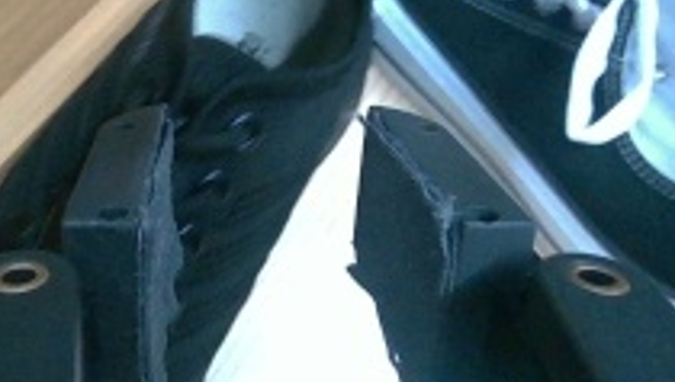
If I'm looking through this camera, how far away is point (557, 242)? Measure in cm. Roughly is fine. 29
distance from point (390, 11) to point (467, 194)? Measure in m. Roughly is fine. 0.22
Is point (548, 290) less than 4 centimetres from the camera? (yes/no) no
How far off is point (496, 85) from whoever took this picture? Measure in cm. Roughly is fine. 28
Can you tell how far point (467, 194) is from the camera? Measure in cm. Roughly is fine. 9
